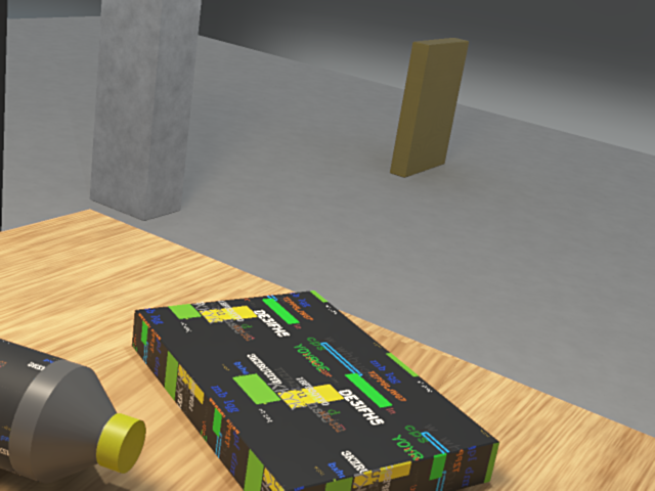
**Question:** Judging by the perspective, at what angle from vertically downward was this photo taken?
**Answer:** 70°

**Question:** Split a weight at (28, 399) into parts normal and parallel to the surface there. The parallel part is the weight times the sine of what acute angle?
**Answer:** 44°

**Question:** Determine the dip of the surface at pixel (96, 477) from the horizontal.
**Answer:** 0°

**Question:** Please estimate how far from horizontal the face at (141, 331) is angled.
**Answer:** 90°

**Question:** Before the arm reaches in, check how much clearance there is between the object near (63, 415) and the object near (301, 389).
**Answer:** 5.2 centimetres

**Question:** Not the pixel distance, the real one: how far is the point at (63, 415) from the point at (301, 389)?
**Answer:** 16.2 centimetres

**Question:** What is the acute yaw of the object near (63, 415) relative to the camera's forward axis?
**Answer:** 74°

